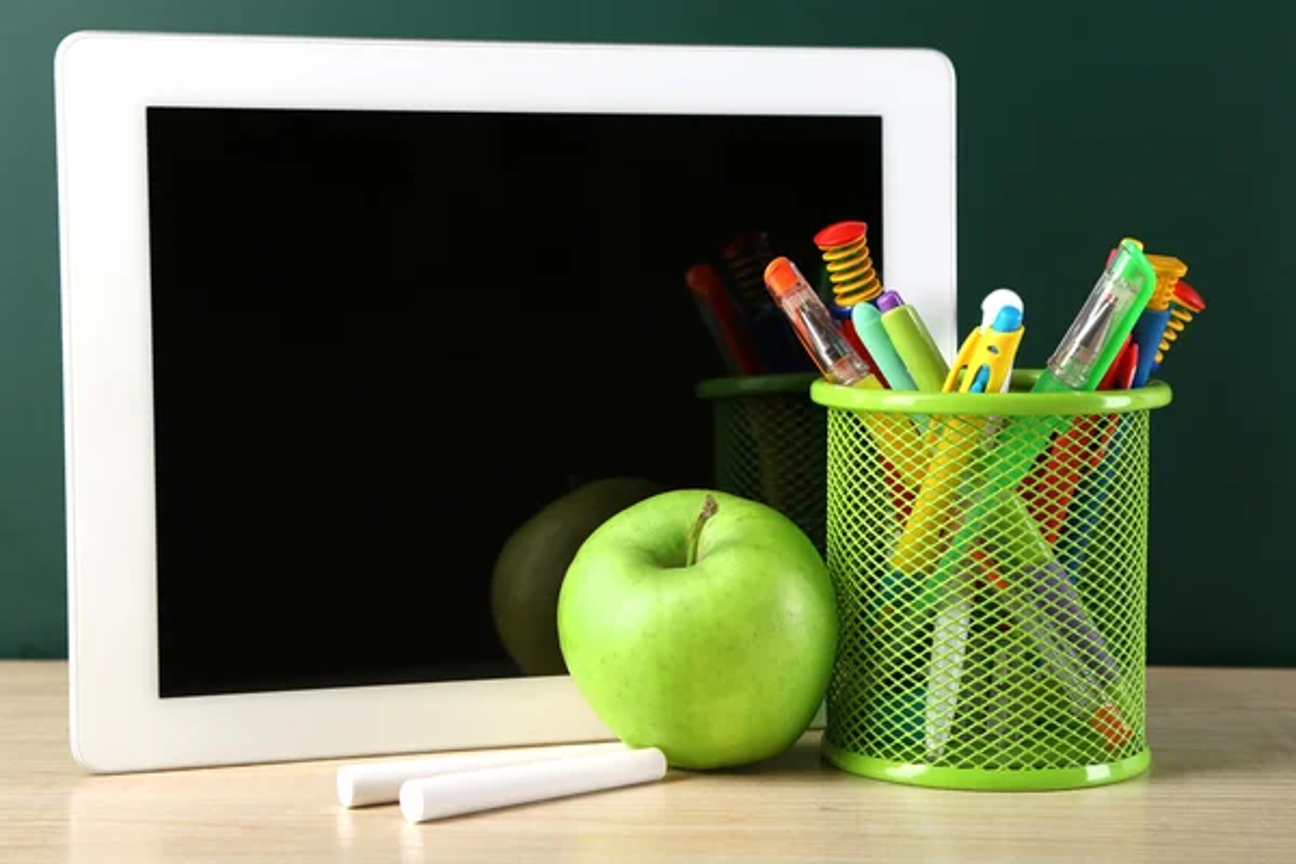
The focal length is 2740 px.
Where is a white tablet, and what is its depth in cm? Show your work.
Pixel: (413, 351)
Edges: (70, 597), (932, 52)
Size in the image = √((932 - 70)² + (597 - 52)²) = 1020 px
Actual size ≈ 26.2 cm
Depth = focal length × actual size / size in the image = 2740 × 26.2 / 1020 = 70.4 cm
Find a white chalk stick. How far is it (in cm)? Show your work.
Pixel: (405, 770)
Edges: (338, 787), (623, 744)
Size in the image = √((623 - 338)² + (787 - 744)²) = 288 px
Actual size ≈ 7.0 cm
Depth = focal length × actual size / size in the image = 2740 × 7.0 / 288 = 66.6 cm
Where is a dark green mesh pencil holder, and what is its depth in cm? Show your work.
Pixel: (990, 584)
Edges: (986, 394), (990, 787)
Size in the image = √((990 - 986)² + (787 - 394)²) = 393 px
Actual size ≈ 9.8 cm
Depth = focal length × actual size / size in the image = 2740 × 9.8 / 393 = 68.3 cm
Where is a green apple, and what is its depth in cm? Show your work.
Pixel: (700, 627)
Edges: (592, 534), (808, 724)
Size in the image = √((808 - 592)² + (724 - 534)²) = 288 px
Actual size ≈ 7.1 cm
Depth = focal length × actual size / size in the image = 2740 × 7.1 / 288 = 67.5 cm
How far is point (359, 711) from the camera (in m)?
0.71
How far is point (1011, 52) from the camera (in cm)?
84.4
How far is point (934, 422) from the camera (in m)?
0.68
